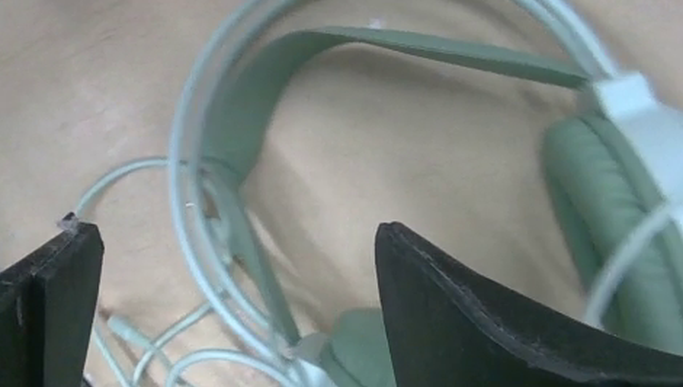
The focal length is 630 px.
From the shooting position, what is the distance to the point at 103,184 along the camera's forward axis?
307mm

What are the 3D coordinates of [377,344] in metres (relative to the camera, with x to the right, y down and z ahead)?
(0.012, 0.056, 0.243)

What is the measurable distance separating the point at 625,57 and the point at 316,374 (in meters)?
0.190

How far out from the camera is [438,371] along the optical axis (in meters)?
0.109

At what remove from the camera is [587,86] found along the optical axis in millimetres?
239

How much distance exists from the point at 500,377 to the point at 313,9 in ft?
0.789

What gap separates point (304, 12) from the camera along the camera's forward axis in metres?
0.296

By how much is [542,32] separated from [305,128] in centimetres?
11.3

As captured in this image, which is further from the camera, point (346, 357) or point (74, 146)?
point (74, 146)

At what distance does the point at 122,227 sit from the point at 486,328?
0.848 feet

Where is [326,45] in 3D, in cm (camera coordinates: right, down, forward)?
(-0.8, -6.9, 29.6)

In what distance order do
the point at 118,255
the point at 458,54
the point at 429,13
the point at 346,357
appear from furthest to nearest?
the point at 118,255 → the point at 429,13 → the point at 458,54 → the point at 346,357

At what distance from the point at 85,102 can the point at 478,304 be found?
0.865 feet

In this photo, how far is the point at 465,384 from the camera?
9.6 cm

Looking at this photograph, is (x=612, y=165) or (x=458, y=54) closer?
(x=612, y=165)

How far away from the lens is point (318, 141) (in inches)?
11.92

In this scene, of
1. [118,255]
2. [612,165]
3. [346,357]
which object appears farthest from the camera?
[118,255]

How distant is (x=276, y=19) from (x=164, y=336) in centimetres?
16.9

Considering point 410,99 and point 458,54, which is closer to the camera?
point 458,54

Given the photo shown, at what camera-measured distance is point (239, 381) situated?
0.319 m

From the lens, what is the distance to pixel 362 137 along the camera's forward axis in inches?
11.88

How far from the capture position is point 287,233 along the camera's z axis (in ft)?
1.014

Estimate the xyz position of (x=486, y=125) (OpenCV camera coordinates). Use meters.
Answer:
(0.064, -0.031, 0.299)
